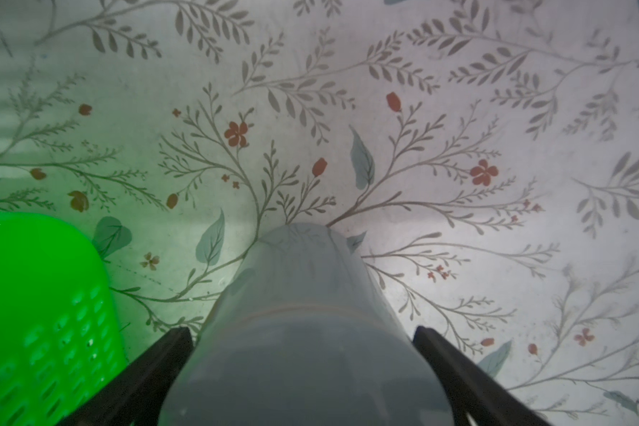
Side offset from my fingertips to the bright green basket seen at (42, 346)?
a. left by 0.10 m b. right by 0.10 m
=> a
